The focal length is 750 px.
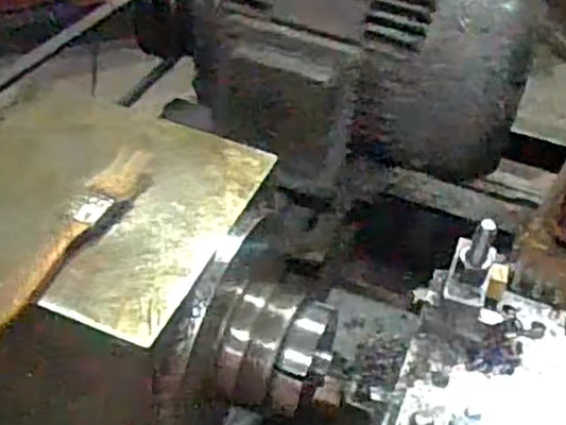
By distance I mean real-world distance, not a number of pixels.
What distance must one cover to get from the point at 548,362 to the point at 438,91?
0.273 m

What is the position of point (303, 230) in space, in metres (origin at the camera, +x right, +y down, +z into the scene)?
(0.018, 0.016, 0.673)

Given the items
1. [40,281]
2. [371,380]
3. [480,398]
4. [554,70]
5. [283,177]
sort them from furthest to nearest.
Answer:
1. [554,70]
2. [283,177]
3. [371,380]
4. [480,398]
5. [40,281]

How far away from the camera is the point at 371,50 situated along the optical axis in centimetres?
63.1

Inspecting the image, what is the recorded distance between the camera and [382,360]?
1.729 ft

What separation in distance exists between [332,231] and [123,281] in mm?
341

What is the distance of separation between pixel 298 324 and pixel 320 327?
0.012m

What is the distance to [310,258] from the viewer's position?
0.666 m

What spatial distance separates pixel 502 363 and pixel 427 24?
30.3cm

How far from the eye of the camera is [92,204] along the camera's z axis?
15.85 inches

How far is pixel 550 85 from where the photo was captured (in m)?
1.066

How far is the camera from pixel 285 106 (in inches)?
25.01

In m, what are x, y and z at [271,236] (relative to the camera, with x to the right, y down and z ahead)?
(-0.010, 0.020, 0.645)

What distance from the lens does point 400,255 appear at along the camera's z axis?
0.888 meters

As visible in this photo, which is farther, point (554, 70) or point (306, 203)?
point (554, 70)

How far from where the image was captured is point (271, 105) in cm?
64.0

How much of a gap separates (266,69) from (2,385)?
32.9cm

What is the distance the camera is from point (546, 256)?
0.611 m

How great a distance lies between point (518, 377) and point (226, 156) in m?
0.227

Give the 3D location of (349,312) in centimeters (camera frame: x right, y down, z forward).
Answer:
(9.9, 14.9, 111.7)

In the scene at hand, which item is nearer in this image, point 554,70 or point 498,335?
point 498,335

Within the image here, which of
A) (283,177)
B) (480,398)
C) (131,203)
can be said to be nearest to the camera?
(131,203)

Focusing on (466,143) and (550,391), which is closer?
(550,391)
